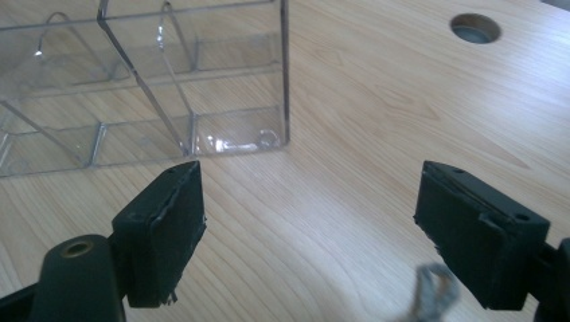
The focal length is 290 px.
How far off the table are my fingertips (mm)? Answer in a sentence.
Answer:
The drop is 97 millimetres.
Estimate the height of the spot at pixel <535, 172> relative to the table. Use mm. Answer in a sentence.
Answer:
It's 0 millimetres up.
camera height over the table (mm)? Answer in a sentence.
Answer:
The camera is at 198 millimetres.
